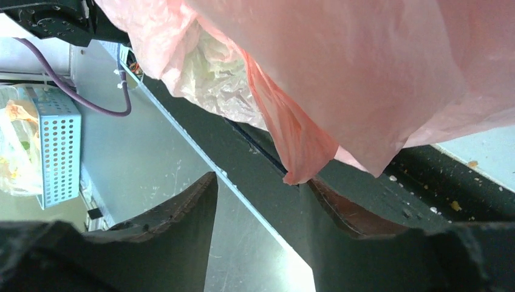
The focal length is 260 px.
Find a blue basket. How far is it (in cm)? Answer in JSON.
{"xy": [59, 115], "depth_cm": 58.1}
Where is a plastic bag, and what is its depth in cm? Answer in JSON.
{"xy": [20, 143], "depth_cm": 54.8}
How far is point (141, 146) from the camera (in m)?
0.44
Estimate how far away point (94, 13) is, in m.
0.33
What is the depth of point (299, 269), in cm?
25.6
